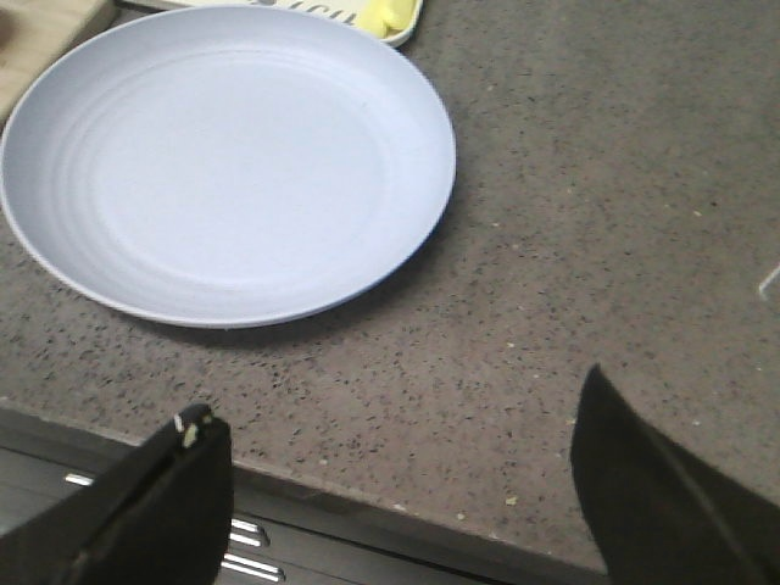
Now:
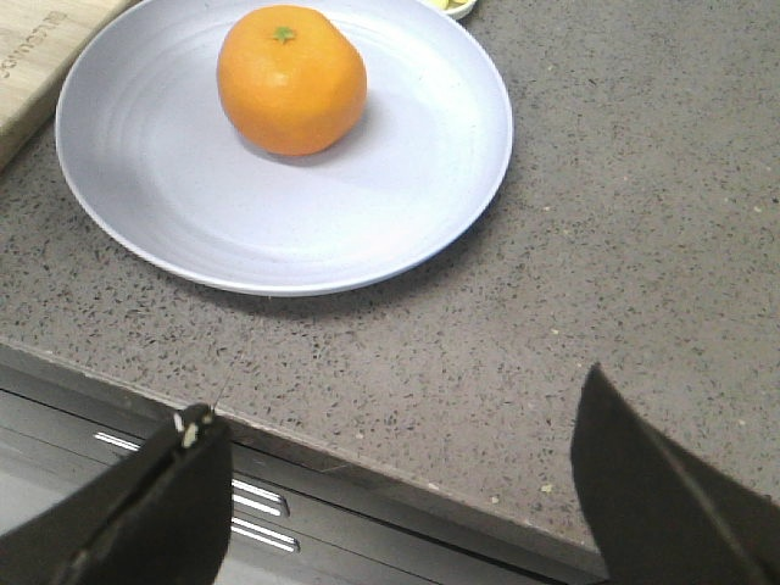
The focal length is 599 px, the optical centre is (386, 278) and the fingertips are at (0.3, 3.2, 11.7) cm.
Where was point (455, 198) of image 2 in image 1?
[405, 220]
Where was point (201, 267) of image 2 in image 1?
[154, 304]
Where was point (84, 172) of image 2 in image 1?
[29, 214]
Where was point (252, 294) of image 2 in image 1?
[208, 327]
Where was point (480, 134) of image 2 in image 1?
[425, 157]
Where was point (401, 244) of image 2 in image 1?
[354, 268]
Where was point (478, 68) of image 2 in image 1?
[418, 93]
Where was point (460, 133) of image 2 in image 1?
[405, 156]
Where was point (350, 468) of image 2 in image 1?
[317, 495]
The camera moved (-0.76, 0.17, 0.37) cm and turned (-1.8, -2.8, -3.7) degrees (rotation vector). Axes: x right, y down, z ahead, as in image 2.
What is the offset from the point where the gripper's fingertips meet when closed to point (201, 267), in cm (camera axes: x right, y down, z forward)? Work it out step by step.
In image 1: (154, 304)
Lens distortion: small
With the camera's turn undone = (154, 304) rotated by (1.8, 2.8, 3.7) degrees = (187, 271)
Shift in x = 187 - 201 = -14 px
Pixels from centre = 187 - 386 = -199 px
Depth = (focal length * move right - pixels from centre * move ahead) / shift = (599 * (-0.76) - (-199) * 0.37) / (-14) = (-455.24 - (-73.63)) / (-14) = -381.61 / (-14) = 27.3 cm
Right of the camera = (x - centre x) * depth / focal length = (201 - 386) * 27.3 / 599 = -8.4 cm
Down from the camera = (y - centre y) * depth / focal length = (267 - 278) * 27.3 / 599 = -0.5 cm
From the fingertips = (right, down, depth) - fingertips = (-8.4, -0.5, 27.3) - (0.3, 3.2, 11.7) = (-8.7, -3.7, 15.6) cm
If I closed now, would that point be between the fingertips? no
